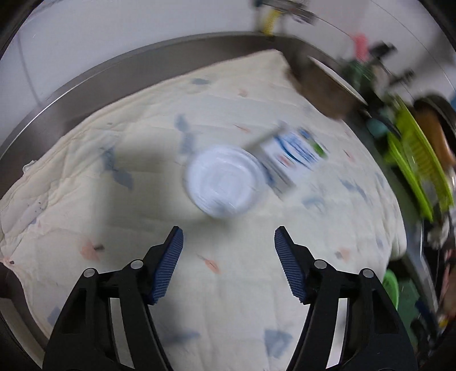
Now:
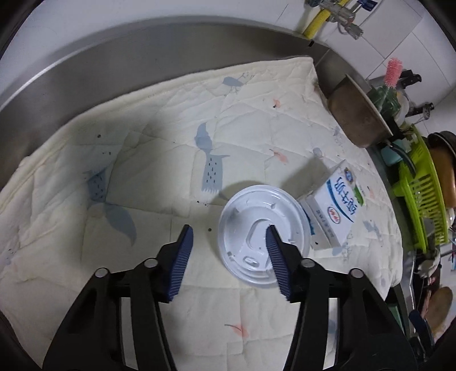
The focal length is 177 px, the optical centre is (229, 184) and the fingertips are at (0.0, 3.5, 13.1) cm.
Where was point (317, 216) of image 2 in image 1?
[270, 164]
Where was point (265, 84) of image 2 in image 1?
[231, 79]
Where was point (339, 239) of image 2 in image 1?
[296, 182]
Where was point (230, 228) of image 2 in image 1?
[200, 179]
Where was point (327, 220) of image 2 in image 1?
[278, 165]
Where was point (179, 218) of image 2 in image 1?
[162, 174]
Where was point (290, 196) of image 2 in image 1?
[247, 153]
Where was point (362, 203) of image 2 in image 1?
[325, 157]
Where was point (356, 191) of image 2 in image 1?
[316, 147]
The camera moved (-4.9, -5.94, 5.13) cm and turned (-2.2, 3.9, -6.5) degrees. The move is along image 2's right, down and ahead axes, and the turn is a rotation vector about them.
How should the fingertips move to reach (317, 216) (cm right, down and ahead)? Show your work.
In image 1: (270, 164)
Lens distortion: too large to triangulate
Depth: about 15.5 cm
Right of the camera: about 8.5 cm
Down from the camera: about 3.2 cm
From the fingertips = (right, down, depth) - fingertips = (8.5, 3.2, 15.5) - (0.0, 3.5, 13.1) = (8.5, -0.3, 2.4) cm
Would the fingertips close on that exact spot? no
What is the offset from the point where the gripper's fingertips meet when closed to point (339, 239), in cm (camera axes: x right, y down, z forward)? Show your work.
In image 1: (296, 182)
Lens distortion: too large to triangulate
Depth: about 14.6 cm
Right of the camera: about 11.0 cm
Down from the camera: about 5.5 cm
From the fingertips = (right, down, depth) - fingertips = (11.0, 5.5, 14.6) - (0.0, 3.5, 13.1) = (11.0, 2.0, 1.5) cm
Would the fingertips close on that exact spot? no
